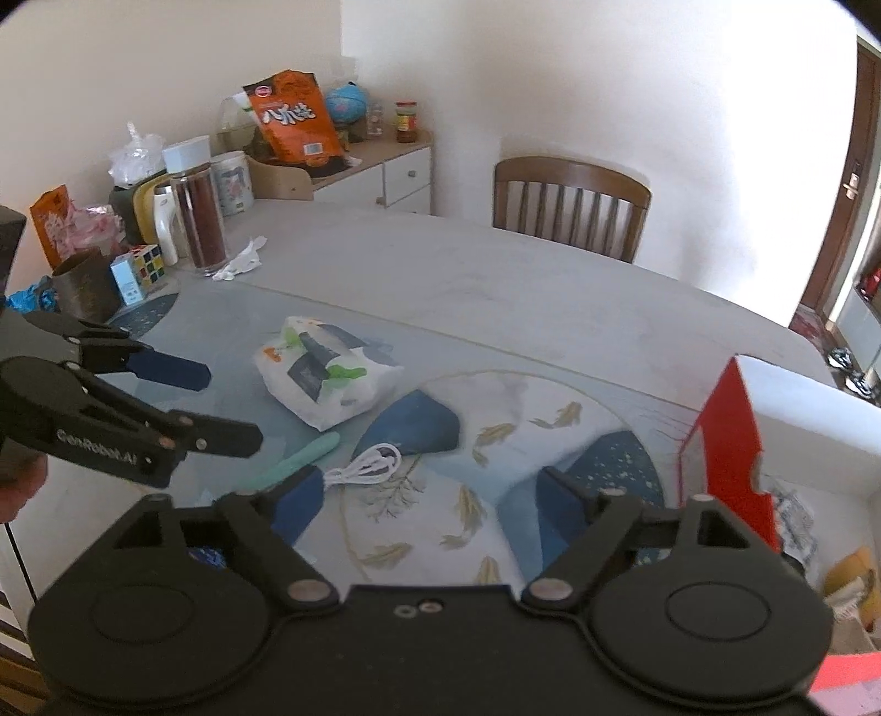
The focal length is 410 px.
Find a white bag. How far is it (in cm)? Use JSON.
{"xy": [328, 376], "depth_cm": 32.2}
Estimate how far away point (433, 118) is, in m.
1.134
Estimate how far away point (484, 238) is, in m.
0.609
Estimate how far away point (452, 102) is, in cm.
107.4
